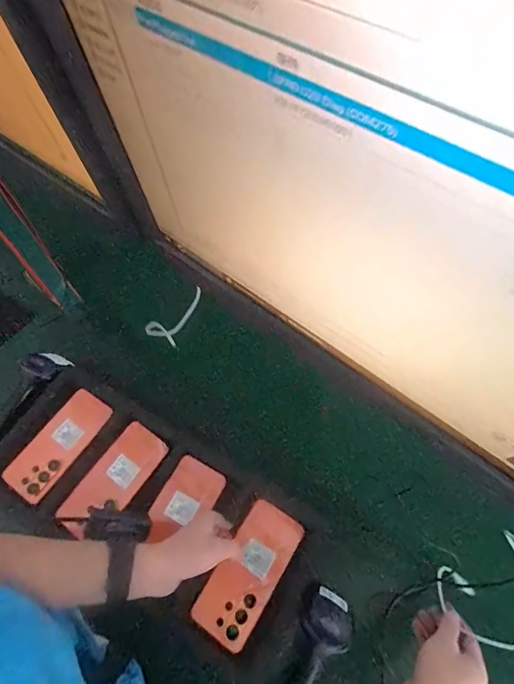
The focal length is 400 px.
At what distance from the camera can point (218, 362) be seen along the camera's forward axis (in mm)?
613

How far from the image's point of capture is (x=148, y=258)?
2.399ft

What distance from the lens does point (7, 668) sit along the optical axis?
259 mm

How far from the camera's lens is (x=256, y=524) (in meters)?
0.55

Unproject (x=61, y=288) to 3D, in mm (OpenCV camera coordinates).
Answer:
(-376, -103, 756)

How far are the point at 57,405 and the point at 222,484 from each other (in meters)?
0.30

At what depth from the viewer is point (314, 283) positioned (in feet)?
0.83

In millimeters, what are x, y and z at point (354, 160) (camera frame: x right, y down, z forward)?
(47, -88, 192)

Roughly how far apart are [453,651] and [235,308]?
0.49 m

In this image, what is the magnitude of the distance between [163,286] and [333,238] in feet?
1.84

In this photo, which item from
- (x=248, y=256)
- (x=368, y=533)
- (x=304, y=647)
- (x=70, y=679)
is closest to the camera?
(x=248, y=256)

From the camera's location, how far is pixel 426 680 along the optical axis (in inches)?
15.80

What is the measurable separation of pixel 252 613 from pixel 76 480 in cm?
30.3

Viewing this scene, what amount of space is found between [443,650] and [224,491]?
303 mm

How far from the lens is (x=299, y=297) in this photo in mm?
260

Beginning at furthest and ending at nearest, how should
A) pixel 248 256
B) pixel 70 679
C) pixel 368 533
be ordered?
pixel 368 533, pixel 70 679, pixel 248 256

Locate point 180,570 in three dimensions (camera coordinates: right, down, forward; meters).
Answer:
(-0.083, 0.250, 0.436)

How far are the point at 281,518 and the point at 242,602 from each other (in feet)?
0.37

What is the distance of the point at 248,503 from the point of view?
558mm

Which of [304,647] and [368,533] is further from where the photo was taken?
[368,533]

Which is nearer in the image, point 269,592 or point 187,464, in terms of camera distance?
point 269,592

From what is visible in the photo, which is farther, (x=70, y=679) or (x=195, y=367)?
(x=195, y=367)

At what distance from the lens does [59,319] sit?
30.24 inches
